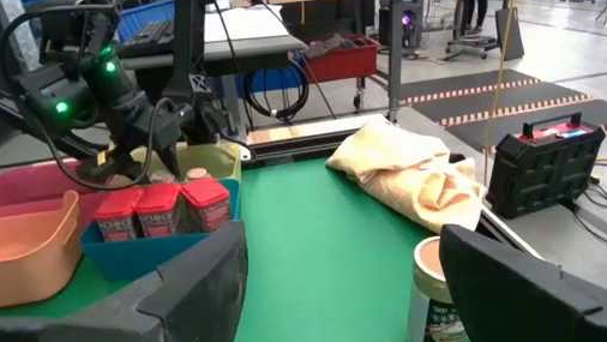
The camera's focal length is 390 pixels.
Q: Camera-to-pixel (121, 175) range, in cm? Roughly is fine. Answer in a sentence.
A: Seen from the camera, pixel (121, 175) lies at a depth of 54 cm.
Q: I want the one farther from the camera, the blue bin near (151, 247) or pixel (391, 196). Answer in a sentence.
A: Of the blue bin near (151, 247) and pixel (391, 196), the more remote from the camera is pixel (391, 196).
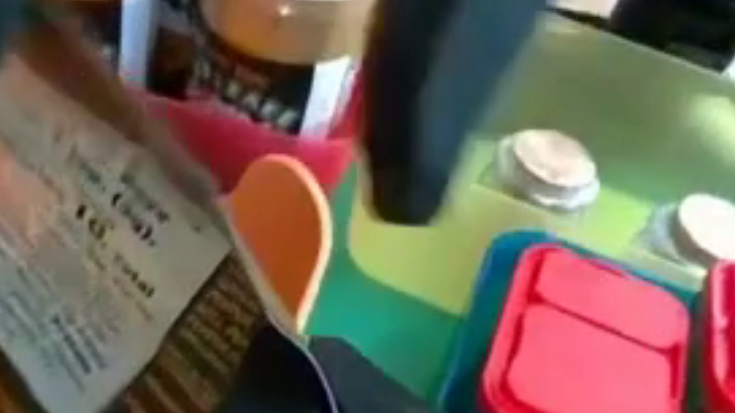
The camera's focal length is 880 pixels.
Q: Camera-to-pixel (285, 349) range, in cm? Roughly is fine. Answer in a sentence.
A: Seen from the camera, pixel (285, 349) lies at a depth of 10 cm.
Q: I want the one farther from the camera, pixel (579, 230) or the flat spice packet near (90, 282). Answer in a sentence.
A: Of pixel (579, 230) and the flat spice packet near (90, 282), the more remote from the camera is pixel (579, 230).
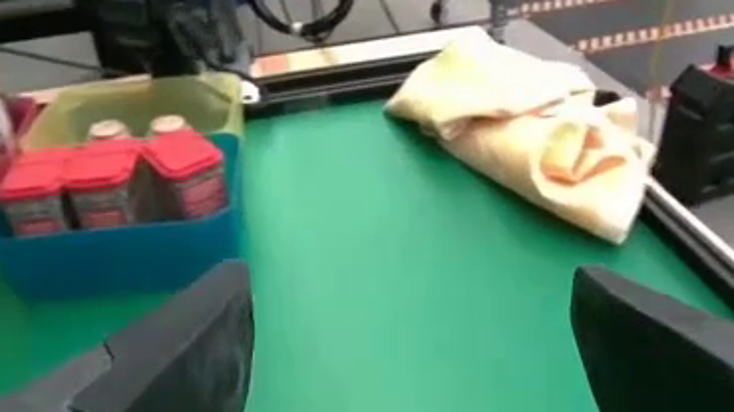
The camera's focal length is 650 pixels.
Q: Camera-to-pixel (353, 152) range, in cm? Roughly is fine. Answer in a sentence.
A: Seen from the camera, pixel (353, 152) lies at a depth of 65 cm.
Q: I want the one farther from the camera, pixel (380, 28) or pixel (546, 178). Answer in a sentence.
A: Of pixel (380, 28) and pixel (546, 178), the more remote from the camera is pixel (380, 28).
